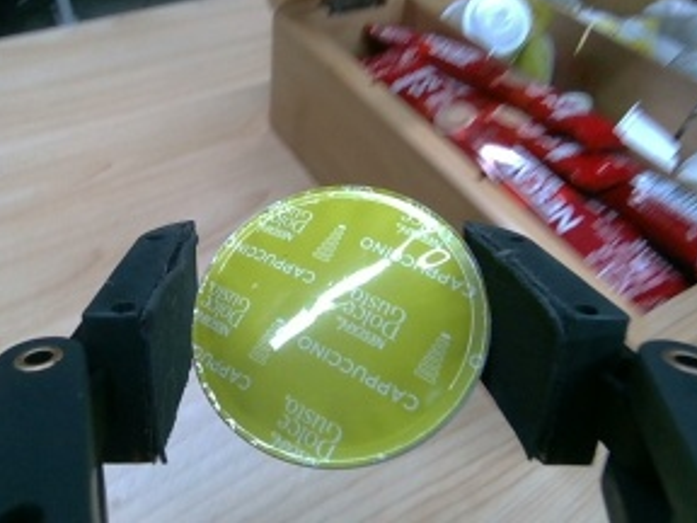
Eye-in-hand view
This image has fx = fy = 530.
> Can you tell whether the yellow-green cappuccino capsule is broader than 10 cm? (yes/no)
no
> What's the depth to the yellow-green cappuccino capsule, in cm? No need to be exact.
8 cm
